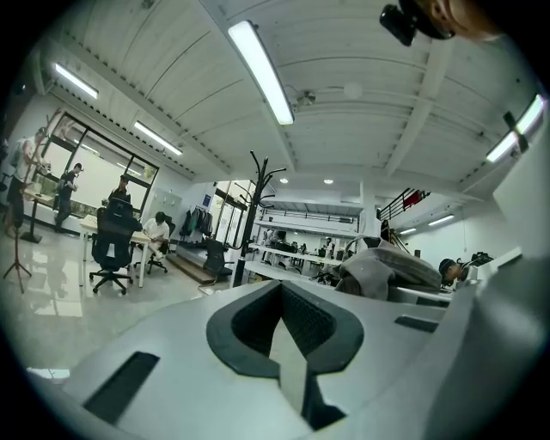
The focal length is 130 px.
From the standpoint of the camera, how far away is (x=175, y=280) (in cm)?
194.0

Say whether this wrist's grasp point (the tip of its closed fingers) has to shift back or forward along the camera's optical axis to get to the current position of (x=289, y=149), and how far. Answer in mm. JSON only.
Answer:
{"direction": "forward", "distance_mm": 2045}

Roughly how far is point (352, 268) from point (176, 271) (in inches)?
133.77

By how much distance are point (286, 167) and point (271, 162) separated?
0.365 meters

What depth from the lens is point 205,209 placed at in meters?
4.567

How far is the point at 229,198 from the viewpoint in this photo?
504.2cm

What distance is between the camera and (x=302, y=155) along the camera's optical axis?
7.861 feet

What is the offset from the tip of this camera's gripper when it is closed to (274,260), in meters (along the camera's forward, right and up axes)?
(2.576, -0.049, -0.851)

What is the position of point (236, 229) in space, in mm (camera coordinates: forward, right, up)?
(5385, -1694, -487)

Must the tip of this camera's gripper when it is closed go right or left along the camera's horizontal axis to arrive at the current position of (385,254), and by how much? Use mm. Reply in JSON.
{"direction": "right", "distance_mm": 109}

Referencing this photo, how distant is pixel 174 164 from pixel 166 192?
0.946m

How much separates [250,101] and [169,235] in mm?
2856

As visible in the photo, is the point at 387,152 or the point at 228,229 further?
the point at 228,229

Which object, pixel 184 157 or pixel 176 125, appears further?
pixel 184 157

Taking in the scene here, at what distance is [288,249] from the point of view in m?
2.085

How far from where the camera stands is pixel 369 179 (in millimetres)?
2078

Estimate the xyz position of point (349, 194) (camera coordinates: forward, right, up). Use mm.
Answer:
(3277, 2007, 659)

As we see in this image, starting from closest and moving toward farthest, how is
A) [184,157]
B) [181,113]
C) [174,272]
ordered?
[181,113], [174,272], [184,157]

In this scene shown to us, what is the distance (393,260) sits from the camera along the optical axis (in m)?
0.105

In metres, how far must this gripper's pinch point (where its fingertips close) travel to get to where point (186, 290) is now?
2.540

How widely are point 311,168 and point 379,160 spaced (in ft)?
4.429

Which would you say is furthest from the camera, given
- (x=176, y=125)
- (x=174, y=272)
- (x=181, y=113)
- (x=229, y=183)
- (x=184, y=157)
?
(x=229, y=183)

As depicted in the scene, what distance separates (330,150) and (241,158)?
6.399 feet

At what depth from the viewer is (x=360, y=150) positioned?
1.845 m

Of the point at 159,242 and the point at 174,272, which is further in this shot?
the point at 174,272

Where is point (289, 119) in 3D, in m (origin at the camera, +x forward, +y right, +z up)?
(1.268, 0.145, 1.139)

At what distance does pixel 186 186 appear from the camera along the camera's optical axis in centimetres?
387.1
